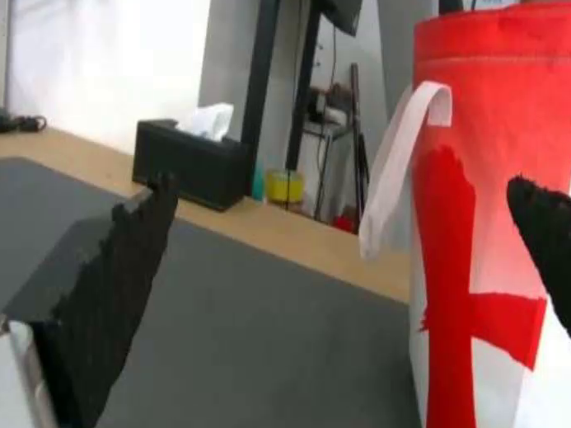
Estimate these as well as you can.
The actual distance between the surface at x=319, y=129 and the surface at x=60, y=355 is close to 205.6 cm.
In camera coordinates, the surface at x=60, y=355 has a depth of 7.7 cm.
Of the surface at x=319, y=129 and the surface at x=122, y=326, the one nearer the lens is the surface at x=122, y=326.
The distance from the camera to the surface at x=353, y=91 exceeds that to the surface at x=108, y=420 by 247.3 cm.
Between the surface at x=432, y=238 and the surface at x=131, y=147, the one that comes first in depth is the surface at x=432, y=238.
